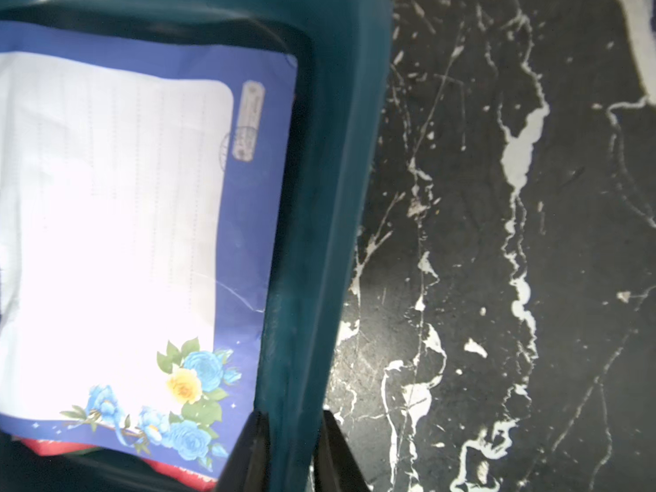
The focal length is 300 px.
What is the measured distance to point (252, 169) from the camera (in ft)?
0.333

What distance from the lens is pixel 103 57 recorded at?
0.094 metres

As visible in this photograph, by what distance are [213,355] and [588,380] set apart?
0.541 feet

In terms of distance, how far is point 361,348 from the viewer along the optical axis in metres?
0.141

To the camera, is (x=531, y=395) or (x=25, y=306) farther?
(x=531, y=395)

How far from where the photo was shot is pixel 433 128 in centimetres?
12.4

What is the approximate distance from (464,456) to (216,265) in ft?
0.494

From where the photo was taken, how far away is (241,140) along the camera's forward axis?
0.099 meters

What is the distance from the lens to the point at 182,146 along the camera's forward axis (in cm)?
9.9

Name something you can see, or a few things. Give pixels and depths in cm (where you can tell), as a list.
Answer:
- stationery paper [110, 217]: 10.2 cm
- storage box [321, 217]

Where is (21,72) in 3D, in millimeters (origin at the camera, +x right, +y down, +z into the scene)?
(-108, -57, 93)

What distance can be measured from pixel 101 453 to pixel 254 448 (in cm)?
12.8

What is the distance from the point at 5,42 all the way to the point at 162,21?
0.179 ft

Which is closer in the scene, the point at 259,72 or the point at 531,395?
the point at 259,72

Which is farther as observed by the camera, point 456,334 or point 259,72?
point 456,334

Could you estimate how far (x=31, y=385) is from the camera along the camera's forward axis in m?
0.113

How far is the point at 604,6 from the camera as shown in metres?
0.118

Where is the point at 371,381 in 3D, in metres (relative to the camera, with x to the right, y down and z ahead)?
(0.020, 0.061, 0.145)
